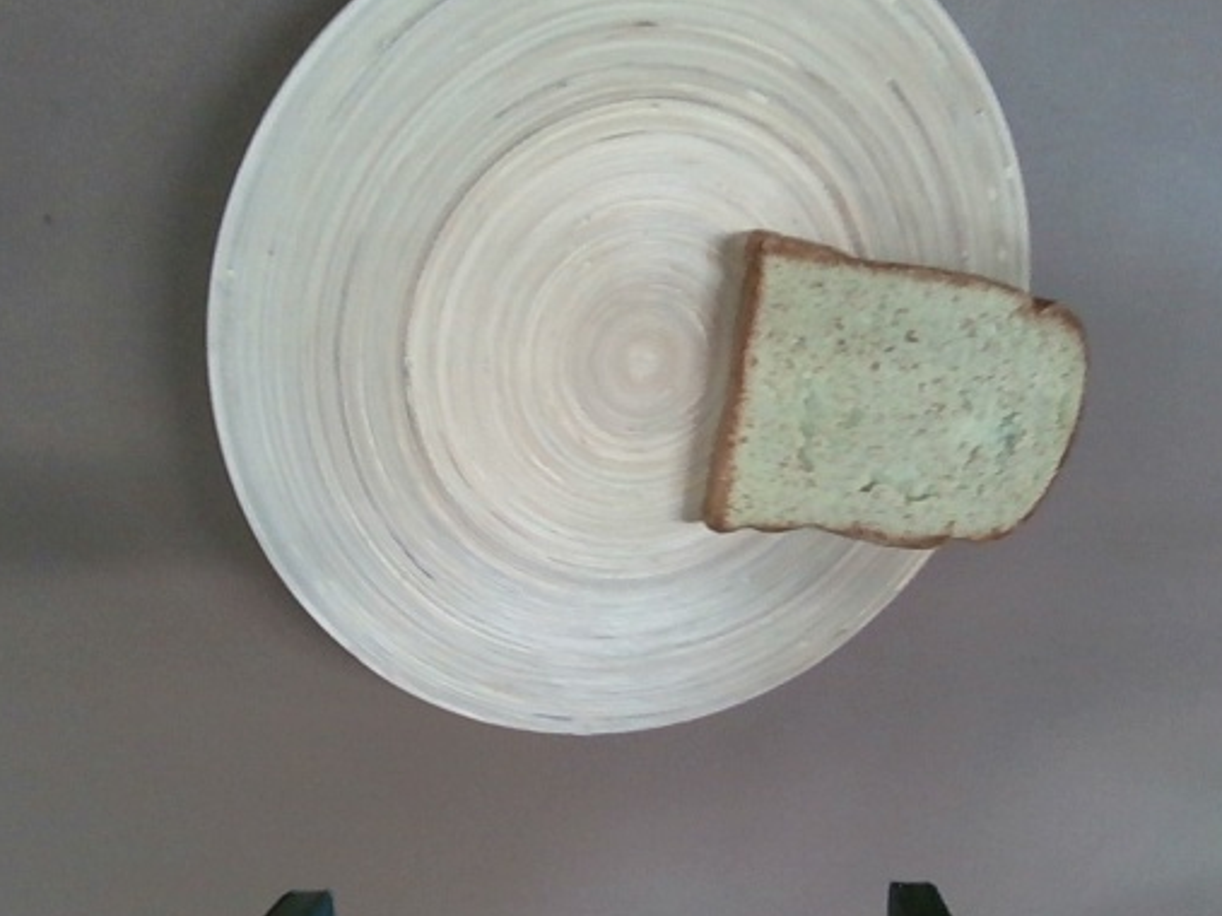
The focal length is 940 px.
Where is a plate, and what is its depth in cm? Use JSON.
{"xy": [504, 179], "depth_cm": 30.7}
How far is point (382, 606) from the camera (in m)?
0.337
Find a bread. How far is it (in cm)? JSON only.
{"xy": [905, 401], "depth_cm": 36.4}
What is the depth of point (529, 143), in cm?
30.4
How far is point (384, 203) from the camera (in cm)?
28.9
